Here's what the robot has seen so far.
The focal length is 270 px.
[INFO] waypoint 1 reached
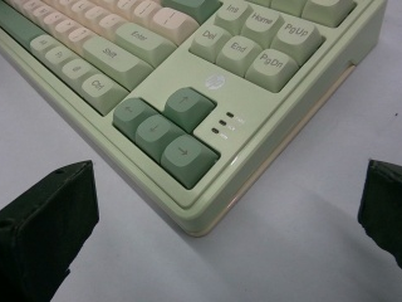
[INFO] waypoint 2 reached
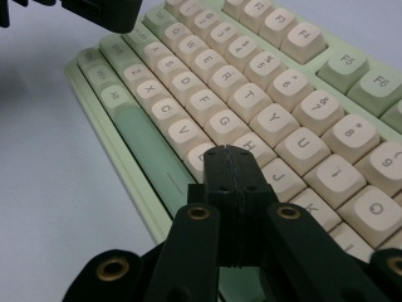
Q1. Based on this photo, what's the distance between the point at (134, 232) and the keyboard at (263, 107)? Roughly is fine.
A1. Just about 9 cm.

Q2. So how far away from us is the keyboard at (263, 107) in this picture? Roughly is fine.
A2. It's 14 cm away.

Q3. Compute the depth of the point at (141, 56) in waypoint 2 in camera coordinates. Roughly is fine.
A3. It's about 18 cm away.

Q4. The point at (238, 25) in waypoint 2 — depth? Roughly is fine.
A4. Its depth is about 17 cm.

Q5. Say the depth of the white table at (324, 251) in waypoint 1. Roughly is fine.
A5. That's 11 cm.

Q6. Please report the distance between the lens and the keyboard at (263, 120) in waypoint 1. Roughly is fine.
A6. Around 12 cm.

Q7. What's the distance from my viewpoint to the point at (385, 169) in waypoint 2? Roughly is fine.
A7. 11 cm.

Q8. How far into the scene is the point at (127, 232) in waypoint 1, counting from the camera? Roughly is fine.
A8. It's 13 cm away.

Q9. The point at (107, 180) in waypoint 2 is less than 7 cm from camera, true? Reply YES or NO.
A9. NO

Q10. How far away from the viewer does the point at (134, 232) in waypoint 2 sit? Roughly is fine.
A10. The point at (134, 232) in waypoint 2 sits about 15 cm away.

